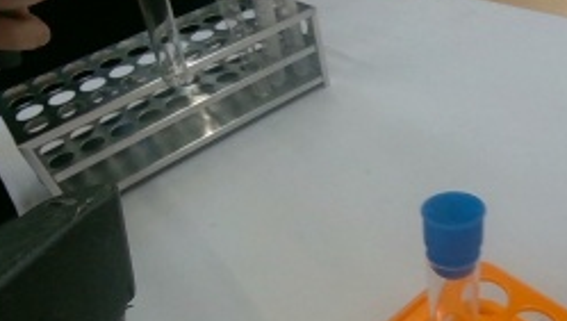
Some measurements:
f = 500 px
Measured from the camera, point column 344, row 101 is 0.43m away.
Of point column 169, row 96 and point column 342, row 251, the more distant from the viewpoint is point column 169, row 96.
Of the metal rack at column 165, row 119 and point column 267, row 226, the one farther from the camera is the metal rack at column 165, row 119.
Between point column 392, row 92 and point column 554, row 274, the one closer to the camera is point column 554, row 274.
